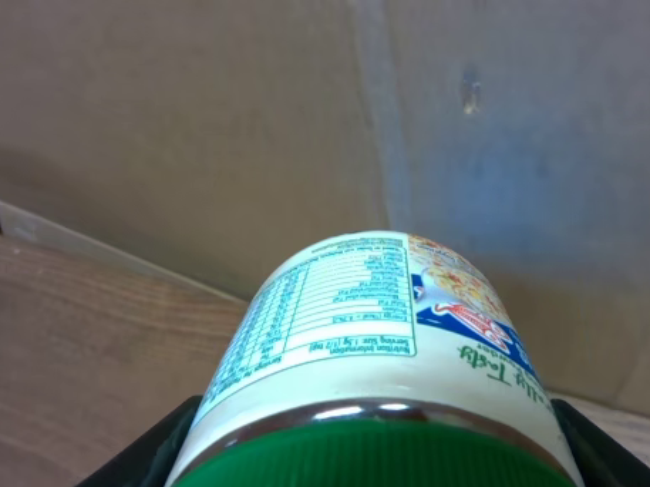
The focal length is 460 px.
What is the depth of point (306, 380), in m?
0.069
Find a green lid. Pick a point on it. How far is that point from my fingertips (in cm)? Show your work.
Where the fingertips would meet: at (390, 423), depth ~ 9.5 cm
Green lid: at (346, 464), depth ~ 5.7 cm
Ahead = object depth - fingertip depth = 5.7 - 9.5 = -3.8 cm
Right of the fingertips ~ -0.5 cm
Down from the fingertips ~ -0.9 cm
Total distance = sqrt(ahead**2 + right**2 + down**2) = sqrt((-3.8)**2 + (-0.5)**2 + (-0.9)**2) = 3.9 cm
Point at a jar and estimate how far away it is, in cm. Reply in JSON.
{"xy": [374, 412], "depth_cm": 6.3}
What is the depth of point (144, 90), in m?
0.254
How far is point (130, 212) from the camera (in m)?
0.383
